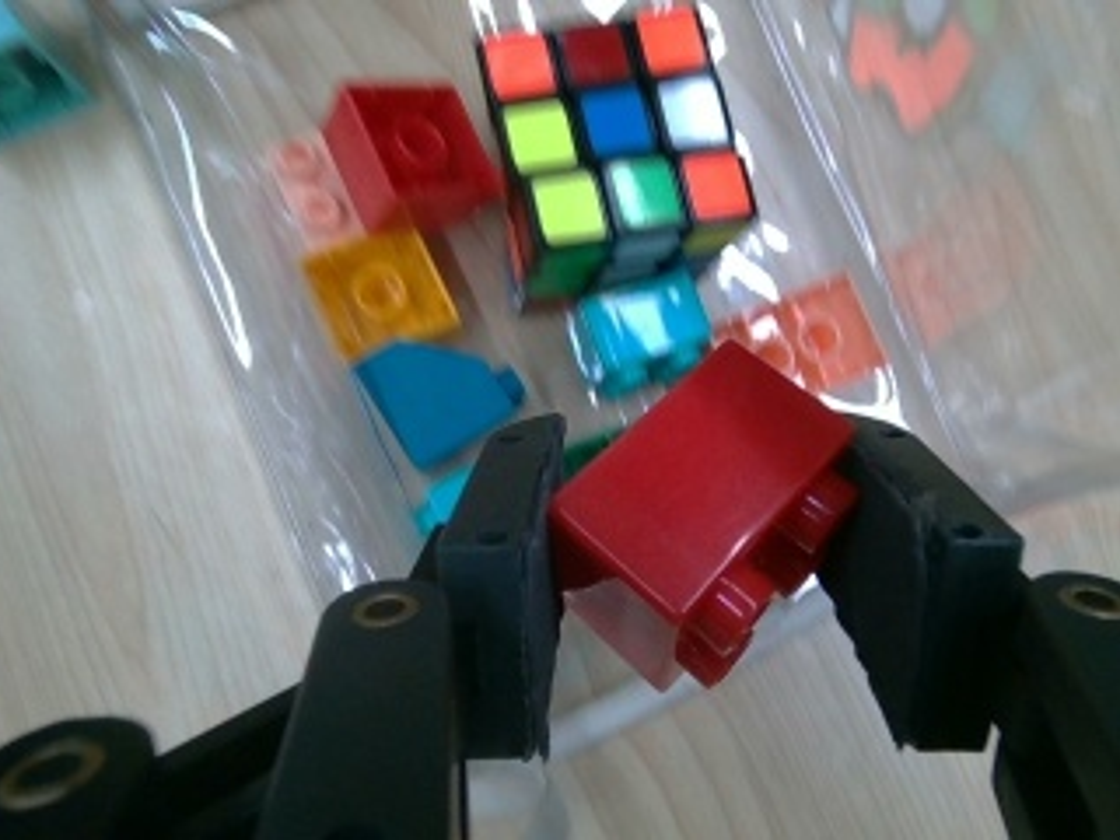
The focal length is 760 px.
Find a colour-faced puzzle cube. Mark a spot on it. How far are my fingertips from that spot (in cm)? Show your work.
Where the fingertips would meet: at (693, 465), depth ≈ 11.2 cm
Colour-faced puzzle cube: at (621, 141), depth ≈ 17.8 cm
Ahead = object depth - fingertip depth = 17.8 - 11.2 = 6.6 cm
Right of the fingertips ≈ -1.2 cm
Down from the fingertips ≈ -7.2 cm
Straight-line distance = √(ahead² + right² + down²) = √(6.6² + (-1.2)² + (-7.2)²) = 9.8 cm
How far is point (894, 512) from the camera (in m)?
0.078
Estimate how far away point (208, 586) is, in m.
0.204
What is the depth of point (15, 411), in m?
0.202
